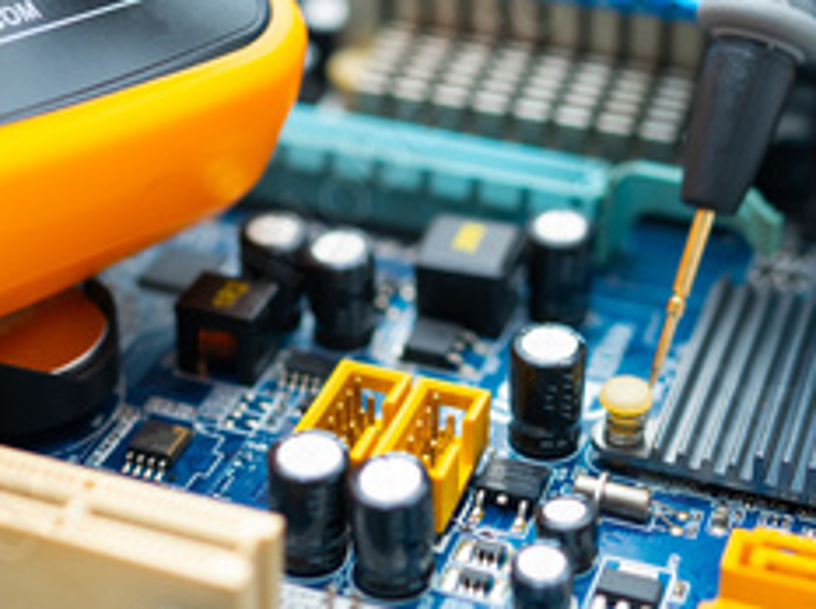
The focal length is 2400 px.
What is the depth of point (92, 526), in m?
0.21
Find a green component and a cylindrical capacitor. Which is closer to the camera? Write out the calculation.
Green component: pixel (471, 183), depth ≈ 27.7 cm
Cylindrical capacitor: pixel (393, 526), depth ≈ 21.7 cm
Compare the depths: 21.7 < 27.7
Answer: cylindrical capacitor
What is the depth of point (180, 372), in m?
0.25
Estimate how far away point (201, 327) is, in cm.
25.1
